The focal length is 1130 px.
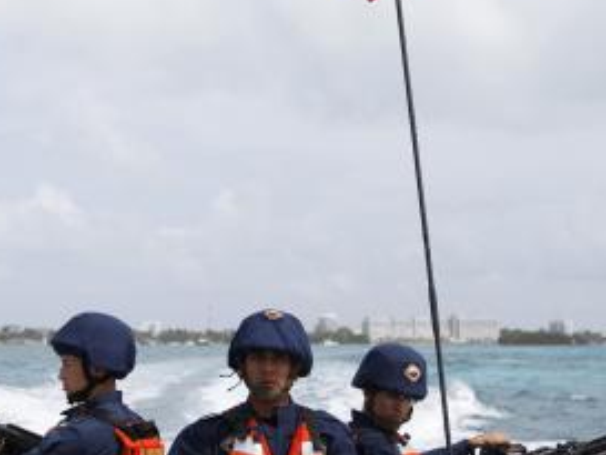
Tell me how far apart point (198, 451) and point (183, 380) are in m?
28.5

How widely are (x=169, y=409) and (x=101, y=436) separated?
2007cm

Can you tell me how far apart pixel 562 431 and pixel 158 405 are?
10.4 meters

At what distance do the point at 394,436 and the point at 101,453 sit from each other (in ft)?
3.69

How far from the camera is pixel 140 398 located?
85.7 feet

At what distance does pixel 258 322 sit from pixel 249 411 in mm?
279

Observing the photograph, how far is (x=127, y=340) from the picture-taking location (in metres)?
3.65

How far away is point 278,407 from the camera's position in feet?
11.6

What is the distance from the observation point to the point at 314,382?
3210cm

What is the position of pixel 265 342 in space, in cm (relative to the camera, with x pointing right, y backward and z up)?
(-11, -341, -35)

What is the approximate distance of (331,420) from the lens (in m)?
3.66

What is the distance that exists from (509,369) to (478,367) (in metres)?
1.86

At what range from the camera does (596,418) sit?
32.4 m

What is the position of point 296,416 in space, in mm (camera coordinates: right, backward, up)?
(-21, -3546, -595)

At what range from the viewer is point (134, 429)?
3.57 metres

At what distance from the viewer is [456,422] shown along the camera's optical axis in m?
27.2

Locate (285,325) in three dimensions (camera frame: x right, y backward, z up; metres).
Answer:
(-0.06, -3.50, -0.30)

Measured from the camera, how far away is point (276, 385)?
346cm
